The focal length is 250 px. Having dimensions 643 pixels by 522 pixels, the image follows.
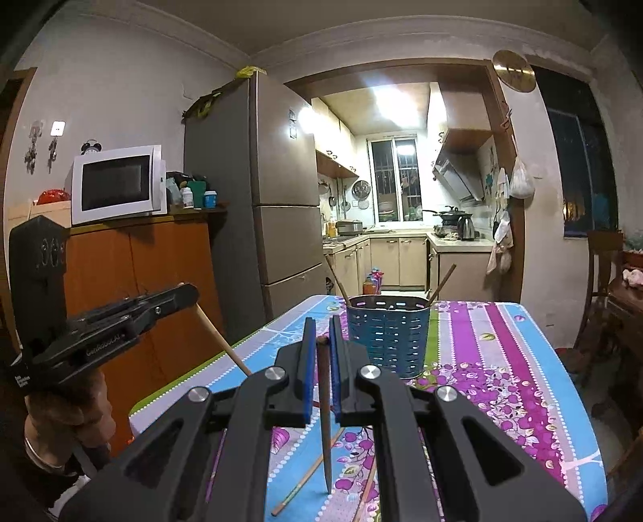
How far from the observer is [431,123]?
2.309 m

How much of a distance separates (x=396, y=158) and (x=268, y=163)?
9.794ft

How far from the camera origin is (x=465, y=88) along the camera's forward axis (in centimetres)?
129.4

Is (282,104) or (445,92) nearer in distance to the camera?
(282,104)

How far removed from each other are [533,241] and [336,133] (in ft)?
7.800

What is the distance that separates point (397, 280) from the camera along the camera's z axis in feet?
10.756

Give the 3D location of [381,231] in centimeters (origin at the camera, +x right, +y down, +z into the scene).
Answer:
(81.0, -47.3, 334.1)

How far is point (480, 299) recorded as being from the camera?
63.00 inches

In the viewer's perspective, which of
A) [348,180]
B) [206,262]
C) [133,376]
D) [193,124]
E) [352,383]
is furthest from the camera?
[348,180]

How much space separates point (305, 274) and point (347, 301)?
0.915 meters

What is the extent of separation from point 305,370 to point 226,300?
125.4 centimetres

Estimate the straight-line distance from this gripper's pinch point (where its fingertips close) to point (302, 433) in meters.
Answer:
0.278

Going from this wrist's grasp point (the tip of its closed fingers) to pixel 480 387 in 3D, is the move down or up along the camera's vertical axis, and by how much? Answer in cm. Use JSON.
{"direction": "down", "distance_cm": 18.1}

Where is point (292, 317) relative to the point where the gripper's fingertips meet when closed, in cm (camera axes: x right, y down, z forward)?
(-9.9, 12.6, 64.0)

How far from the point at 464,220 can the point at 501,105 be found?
1090 mm

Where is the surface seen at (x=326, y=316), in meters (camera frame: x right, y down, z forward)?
(0.012, 0.157, 0.754)

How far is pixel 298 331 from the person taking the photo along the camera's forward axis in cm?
66.0

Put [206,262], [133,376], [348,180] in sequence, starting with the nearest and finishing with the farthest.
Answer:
1. [133,376]
2. [206,262]
3. [348,180]

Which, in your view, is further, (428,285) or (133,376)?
(428,285)

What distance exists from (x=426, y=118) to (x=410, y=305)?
323.9 cm

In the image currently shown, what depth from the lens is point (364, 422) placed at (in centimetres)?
6.7

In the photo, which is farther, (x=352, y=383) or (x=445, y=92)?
(x=445, y=92)

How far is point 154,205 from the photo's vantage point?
2.216 ft

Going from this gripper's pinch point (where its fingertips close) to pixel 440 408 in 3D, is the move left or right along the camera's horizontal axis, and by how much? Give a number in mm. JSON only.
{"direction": "right", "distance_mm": 34}

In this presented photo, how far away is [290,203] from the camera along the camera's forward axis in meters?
1.220

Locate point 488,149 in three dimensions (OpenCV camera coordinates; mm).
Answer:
(1397, -990, 1571)

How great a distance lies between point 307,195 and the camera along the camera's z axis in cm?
136.9
